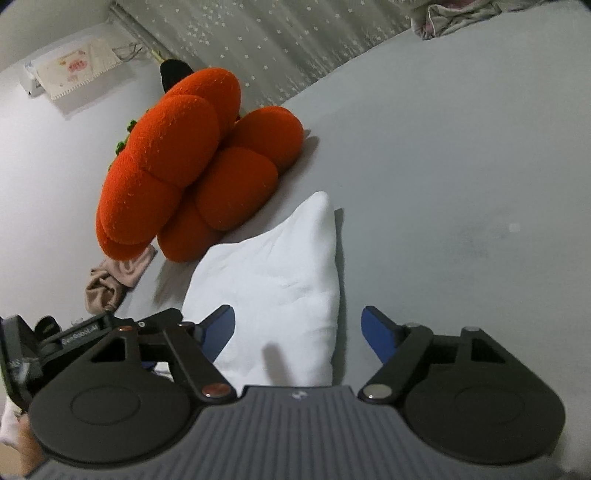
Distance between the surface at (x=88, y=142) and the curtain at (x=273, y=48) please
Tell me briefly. The distance separating the surface at (x=88, y=142) and the curtain at (x=273, y=48) is roughly 1.57 m.
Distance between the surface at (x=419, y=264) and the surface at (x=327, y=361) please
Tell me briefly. The distance separating the surface at (x=419, y=264) and the surface at (x=327, y=361) is roughly 0.08 m.
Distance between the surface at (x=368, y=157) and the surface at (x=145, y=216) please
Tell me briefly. The distance separating the surface at (x=368, y=157) and the surface at (x=145, y=216) is roughly 0.28 m.
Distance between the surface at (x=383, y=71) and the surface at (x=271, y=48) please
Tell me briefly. The distance separating the surface at (x=383, y=71) and the surface at (x=271, y=48) is roughly 1.77 m.
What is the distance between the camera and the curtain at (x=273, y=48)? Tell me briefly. The curtain at (x=273, y=48) sits 1.74 m from the camera.
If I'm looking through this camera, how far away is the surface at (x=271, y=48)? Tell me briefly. The camera sees the surface at (x=271, y=48) at a depth of 1.74 m.
